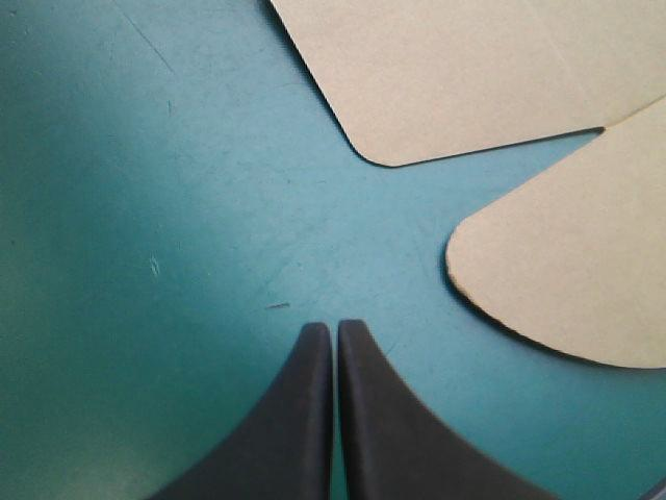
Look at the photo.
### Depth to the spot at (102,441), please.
The camera is 19 centimeters from the spot at (102,441).

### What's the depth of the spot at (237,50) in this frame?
It's roughly 23 centimeters from the lens.

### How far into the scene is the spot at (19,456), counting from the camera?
19 centimeters from the camera.

